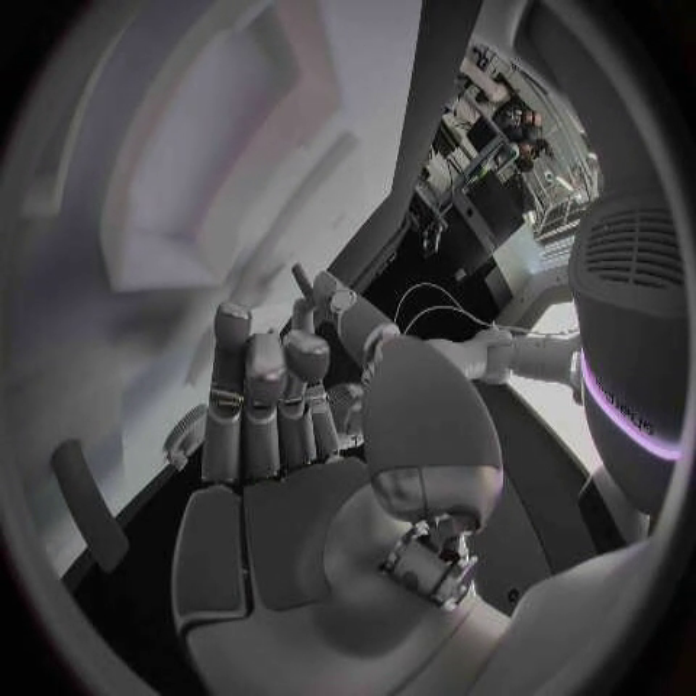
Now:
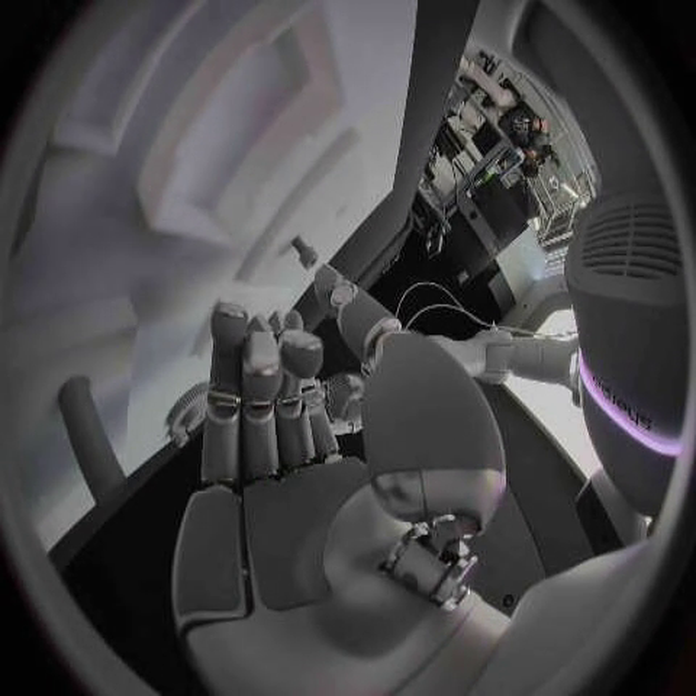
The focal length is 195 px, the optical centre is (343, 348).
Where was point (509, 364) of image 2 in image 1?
[510, 364]
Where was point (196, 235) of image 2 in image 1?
[178, 267]
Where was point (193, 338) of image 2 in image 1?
[186, 366]
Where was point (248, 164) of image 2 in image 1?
[232, 182]
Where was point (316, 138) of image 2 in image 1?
[310, 146]
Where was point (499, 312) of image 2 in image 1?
[496, 307]
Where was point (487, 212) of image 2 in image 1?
[484, 209]
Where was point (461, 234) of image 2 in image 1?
[458, 232]
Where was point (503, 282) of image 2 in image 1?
[500, 277]
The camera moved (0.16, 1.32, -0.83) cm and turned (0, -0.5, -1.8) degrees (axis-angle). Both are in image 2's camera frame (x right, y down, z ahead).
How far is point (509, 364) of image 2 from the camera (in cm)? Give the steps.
In image 1: (510, 364)
Lens distortion: too large to triangulate
Depth by eye ~ 38.5 cm
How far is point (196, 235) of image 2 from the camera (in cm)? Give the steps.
In image 1: (178, 267)
Lens distortion: too large to triangulate
Depth by eye ~ 6.9 cm
